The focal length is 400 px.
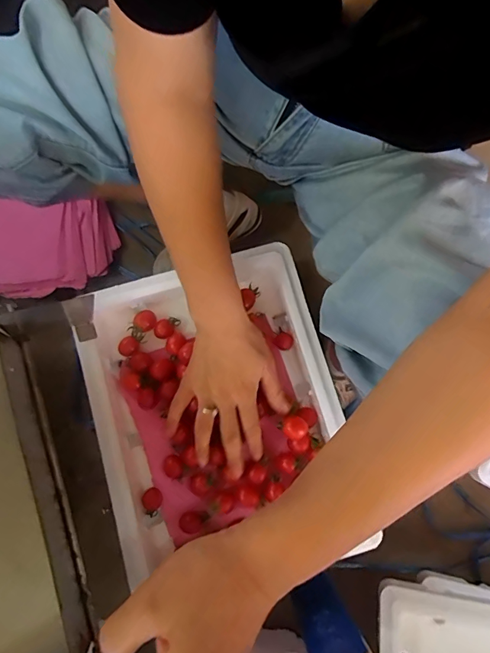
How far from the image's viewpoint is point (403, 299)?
1.121ft

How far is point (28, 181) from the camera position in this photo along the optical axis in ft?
1.60

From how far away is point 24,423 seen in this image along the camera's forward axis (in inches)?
14.63

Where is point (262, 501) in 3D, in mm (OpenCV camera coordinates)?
(20, 196, 451)

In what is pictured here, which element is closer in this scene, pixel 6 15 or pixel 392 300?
pixel 392 300

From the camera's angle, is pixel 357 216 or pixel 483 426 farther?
pixel 357 216

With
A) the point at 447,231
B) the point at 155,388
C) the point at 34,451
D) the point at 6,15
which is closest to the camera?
the point at 447,231

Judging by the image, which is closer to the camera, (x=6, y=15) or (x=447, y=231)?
(x=447, y=231)

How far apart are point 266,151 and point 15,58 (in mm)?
294

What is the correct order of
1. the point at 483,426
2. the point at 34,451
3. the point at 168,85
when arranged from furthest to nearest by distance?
the point at 34,451 > the point at 168,85 > the point at 483,426

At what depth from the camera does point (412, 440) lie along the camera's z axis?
235 millimetres

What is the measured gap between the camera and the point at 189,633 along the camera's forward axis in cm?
19.9

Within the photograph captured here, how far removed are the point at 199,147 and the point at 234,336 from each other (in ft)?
0.58

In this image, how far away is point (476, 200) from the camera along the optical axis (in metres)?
0.36

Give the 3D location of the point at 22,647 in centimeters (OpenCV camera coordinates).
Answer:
(-24.7, 35.7, 44.7)

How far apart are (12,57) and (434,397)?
0.53m

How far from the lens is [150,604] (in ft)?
0.68

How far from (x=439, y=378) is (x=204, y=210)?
23.2 cm

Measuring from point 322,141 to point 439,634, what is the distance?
59.1cm

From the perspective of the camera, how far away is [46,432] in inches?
15.42

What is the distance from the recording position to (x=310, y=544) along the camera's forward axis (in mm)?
224

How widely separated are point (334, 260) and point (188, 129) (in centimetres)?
19.3

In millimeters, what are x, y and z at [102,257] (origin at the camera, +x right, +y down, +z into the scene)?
(-273, -133, 771)
